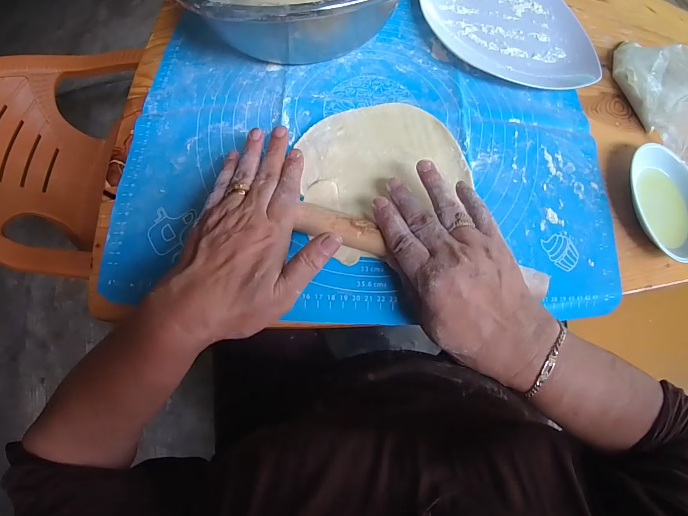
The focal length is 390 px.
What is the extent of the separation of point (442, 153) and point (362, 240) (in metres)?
0.119

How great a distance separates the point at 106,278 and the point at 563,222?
431 millimetres

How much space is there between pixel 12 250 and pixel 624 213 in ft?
3.189

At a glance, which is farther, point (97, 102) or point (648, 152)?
point (97, 102)

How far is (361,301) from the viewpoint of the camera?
1.005ft

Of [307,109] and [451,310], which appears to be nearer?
[451,310]

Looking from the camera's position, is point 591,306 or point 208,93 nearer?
point 591,306

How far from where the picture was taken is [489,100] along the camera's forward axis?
0.358 m

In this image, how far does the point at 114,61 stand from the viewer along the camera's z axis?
2.286 feet

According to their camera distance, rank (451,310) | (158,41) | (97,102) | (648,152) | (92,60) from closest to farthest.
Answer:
1. (451,310)
2. (648,152)
3. (158,41)
4. (92,60)
5. (97,102)

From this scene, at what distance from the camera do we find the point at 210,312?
0.240 metres

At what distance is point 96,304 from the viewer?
296 mm

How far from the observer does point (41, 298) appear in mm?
946

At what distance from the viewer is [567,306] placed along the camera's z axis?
303mm

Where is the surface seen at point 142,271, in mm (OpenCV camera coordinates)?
(-177, 14, 308)

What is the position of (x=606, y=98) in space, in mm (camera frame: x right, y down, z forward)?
(330, -189, 364)

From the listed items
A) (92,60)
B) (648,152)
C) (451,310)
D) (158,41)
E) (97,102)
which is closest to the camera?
(451,310)

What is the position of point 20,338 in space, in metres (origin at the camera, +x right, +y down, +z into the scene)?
(-1.005, 0.280, 0.871)

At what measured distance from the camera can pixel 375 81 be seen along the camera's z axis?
0.363 m

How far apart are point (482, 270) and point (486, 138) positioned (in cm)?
16.5

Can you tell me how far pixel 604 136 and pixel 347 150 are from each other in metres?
0.299

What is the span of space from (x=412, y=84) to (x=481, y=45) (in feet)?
0.366

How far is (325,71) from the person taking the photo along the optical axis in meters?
0.366
